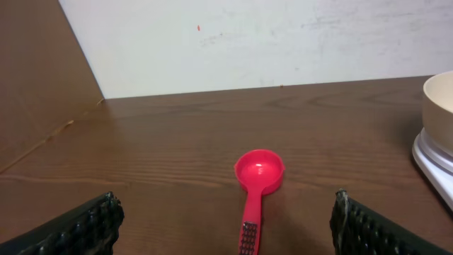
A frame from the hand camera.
### In gripper-forward terms, how far away is the scoop located at (258, 166) from the tips (millimetres)? Return JSON.
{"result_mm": 204}

### Tool tip moves 240 mm along its heading. Still short of the scale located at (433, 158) afterwards? Return JSON.
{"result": false}

### How far does the scale sit to either side of the jaws (millimetres)? Return JSON. Count left as positive.
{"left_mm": -246}

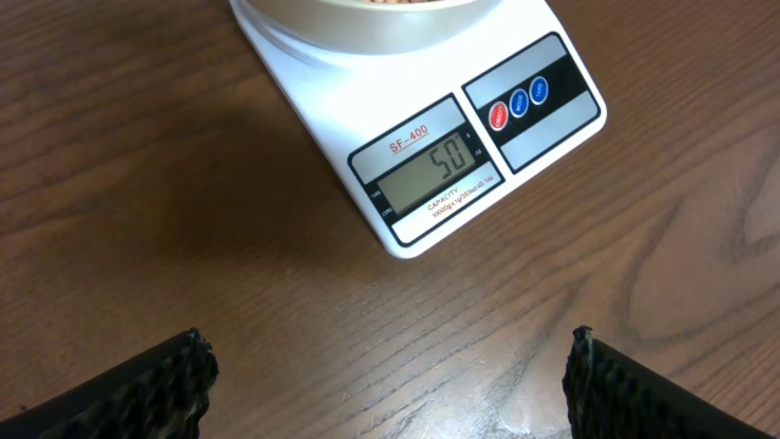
### In gripper-forward terms, how far away is the scale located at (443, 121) from the tips (millimetres)? Return JSON.
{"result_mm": 139}

### Tool tip moves 50 mm along its heading. Still short of the display afterwards? Return JSON.
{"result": true}

### How far does the display sit to either side of the jaws (millimetres)? Return JSON. Count left as positive.
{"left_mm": -22}

